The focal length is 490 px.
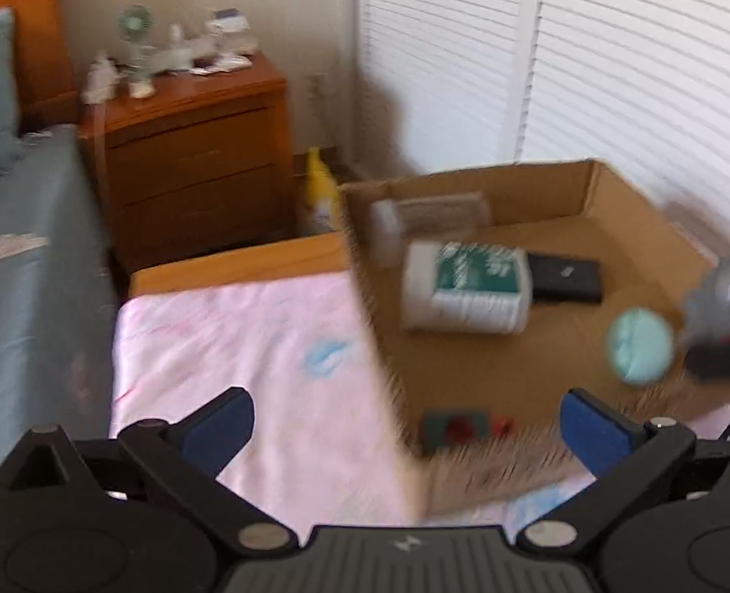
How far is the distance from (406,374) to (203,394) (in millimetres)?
142

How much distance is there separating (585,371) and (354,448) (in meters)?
0.16

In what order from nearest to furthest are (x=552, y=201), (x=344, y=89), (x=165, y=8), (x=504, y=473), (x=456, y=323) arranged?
(x=504, y=473) < (x=456, y=323) < (x=552, y=201) < (x=165, y=8) < (x=344, y=89)

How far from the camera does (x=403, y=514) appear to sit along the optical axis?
257mm

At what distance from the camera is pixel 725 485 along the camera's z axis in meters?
0.06

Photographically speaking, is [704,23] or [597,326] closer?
[597,326]

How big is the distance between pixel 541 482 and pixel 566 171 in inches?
11.28

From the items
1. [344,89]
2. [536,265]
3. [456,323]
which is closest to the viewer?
[456,323]

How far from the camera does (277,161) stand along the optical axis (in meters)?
1.13

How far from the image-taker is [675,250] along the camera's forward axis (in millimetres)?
323

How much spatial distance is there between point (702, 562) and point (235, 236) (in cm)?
123.5

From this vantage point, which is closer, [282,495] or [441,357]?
[282,495]

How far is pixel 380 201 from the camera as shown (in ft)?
1.22

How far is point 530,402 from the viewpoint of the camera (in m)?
0.29

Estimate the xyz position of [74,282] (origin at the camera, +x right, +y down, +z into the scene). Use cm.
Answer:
(-47.8, -1.9, 69.8)

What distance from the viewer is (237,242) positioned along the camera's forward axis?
1.22 metres

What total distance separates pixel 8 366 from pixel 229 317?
1.066ft

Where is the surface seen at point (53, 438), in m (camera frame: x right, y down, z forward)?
(-0.064, 0.029, 0.081)

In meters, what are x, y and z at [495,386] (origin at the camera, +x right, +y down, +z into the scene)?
(0.082, 0.058, 0.299)

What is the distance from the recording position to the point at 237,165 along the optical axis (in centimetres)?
108.3

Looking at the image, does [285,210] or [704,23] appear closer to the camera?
[704,23]

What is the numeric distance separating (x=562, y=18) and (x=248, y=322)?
63.6cm

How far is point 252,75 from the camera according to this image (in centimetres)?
101.2
